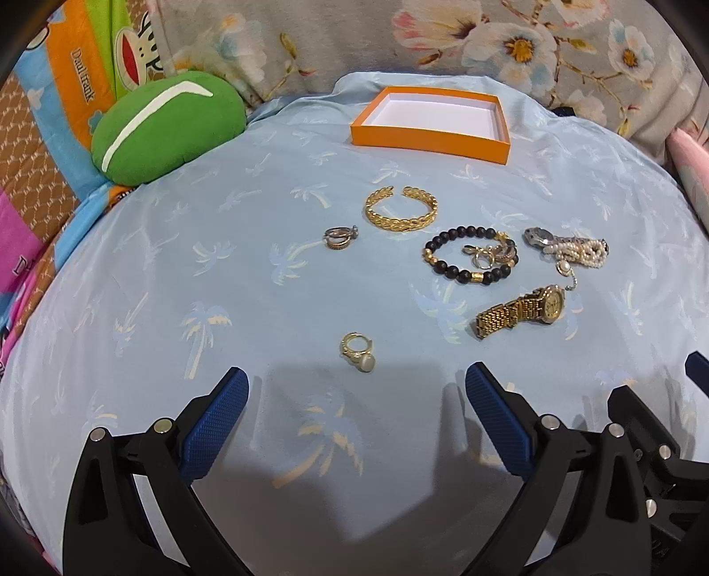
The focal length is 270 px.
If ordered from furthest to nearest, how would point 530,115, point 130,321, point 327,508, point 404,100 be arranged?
point 404,100 → point 530,115 → point 130,321 → point 327,508

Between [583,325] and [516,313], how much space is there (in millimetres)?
56

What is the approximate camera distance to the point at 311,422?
11.4 cm

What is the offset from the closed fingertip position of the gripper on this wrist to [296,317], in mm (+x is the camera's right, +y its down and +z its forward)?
(-34, -18, 25)

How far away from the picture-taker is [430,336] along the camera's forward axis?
5.45 inches

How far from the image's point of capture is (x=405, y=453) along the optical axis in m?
0.101

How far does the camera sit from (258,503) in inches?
3.44

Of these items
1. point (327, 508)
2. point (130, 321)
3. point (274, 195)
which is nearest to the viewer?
point (327, 508)

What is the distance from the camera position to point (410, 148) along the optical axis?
308mm

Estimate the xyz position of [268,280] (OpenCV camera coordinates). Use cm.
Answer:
(-5.7, -0.5, 17.7)

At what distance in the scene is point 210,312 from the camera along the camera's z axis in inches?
6.42

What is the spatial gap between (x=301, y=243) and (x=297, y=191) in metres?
0.085

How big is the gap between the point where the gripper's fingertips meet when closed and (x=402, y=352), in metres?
0.025

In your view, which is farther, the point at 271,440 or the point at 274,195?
the point at 274,195

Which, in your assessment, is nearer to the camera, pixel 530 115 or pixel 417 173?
pixel 417 173

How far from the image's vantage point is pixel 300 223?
21.6 cm

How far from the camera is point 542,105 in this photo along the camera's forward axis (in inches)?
15.91

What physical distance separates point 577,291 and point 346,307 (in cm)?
16.2

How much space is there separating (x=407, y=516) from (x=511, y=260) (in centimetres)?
16.2

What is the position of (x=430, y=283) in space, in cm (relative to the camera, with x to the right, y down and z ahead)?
(4.6, -0.2, 16.2)

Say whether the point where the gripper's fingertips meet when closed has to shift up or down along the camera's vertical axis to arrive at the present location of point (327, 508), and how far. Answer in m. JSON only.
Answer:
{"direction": "down", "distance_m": 0.058}

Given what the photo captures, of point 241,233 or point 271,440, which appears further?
point 241,233

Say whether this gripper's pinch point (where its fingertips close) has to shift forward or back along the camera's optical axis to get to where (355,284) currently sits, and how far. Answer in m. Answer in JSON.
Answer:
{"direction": "forward", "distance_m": 0.037}

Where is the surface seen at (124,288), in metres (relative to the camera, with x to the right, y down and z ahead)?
(-0.220, 0.001, 0.192)

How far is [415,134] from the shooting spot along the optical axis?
289 millimetres

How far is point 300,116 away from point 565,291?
0.487 metres

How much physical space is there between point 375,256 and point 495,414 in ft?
0.418
